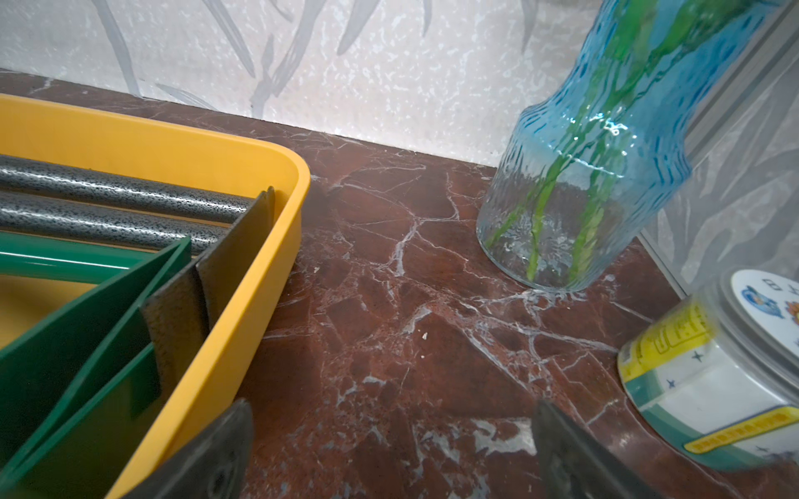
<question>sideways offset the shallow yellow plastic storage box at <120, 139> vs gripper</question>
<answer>Left by 8.8 inches</answer>
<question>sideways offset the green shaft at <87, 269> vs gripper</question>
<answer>Left by 7.2 inches</answer>
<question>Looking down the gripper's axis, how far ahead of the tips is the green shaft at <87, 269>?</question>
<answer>About 3.2 inches</answer>
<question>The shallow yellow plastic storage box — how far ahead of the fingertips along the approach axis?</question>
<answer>About 7.1 inches</answer>
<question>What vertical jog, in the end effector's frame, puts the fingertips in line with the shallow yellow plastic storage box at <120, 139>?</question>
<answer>Up by 2.4 inches</answer>
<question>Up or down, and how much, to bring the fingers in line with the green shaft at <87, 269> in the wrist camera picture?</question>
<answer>Up by 0.2 inches</answer>
